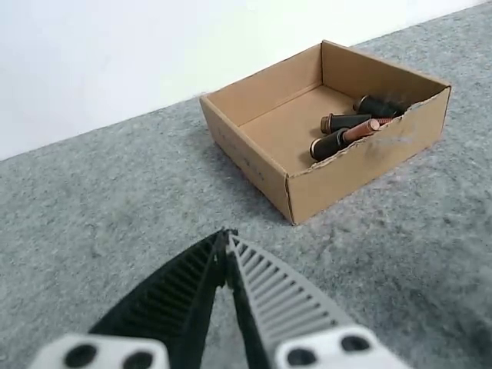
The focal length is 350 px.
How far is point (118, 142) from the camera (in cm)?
40.5
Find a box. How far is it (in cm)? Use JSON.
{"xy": [361, 164], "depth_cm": 25.1}
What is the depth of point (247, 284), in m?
0.100
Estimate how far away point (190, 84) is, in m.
0.441
